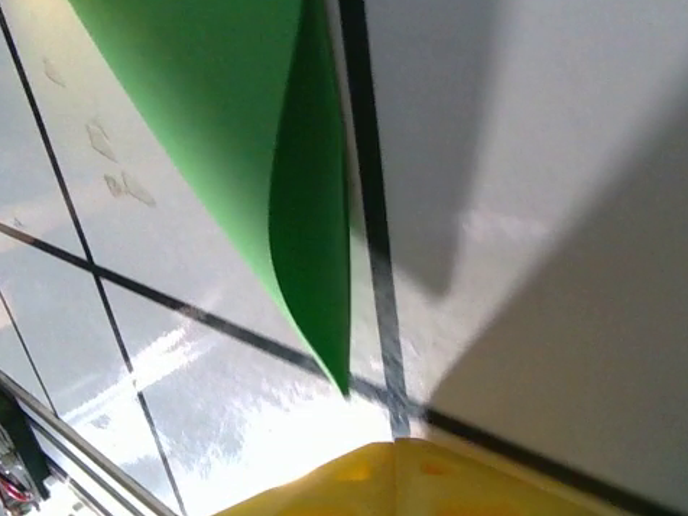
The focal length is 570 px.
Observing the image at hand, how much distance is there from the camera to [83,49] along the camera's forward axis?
110mm

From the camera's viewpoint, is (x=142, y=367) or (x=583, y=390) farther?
(x=142, y=367)

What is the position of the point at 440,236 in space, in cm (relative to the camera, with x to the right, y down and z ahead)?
(1.2, -0.3, 7.1)

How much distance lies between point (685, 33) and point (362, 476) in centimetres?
6.4

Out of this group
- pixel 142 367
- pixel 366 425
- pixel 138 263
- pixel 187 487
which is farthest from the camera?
pixel 187 487

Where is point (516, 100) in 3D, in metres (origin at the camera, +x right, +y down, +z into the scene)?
(0.018, -0.016, 0.057)

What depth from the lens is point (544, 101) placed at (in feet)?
0.18

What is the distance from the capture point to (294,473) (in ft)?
0.42

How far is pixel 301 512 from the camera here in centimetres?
7.1

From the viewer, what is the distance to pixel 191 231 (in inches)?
4.40

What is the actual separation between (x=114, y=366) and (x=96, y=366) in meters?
0.02

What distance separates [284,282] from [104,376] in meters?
0.13

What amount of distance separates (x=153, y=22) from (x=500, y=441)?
3.11 inches

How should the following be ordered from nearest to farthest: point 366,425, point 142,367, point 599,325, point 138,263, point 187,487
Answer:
point 599,325 → point 366,425 → point 138,263 → point 142,367 → point 187,487

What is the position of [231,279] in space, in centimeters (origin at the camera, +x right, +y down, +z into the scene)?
(-2.1, 0.4, 10.9)

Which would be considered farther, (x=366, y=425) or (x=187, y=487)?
(x=187, y=487)

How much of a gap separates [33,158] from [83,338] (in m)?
0.06

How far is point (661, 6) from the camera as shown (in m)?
0.04

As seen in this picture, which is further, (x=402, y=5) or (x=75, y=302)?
(x=75, y=302)

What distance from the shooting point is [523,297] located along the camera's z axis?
0.217 feet

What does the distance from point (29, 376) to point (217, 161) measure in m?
0.23

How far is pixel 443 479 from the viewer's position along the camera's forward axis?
75mm

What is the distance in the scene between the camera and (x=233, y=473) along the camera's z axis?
0.15 metres
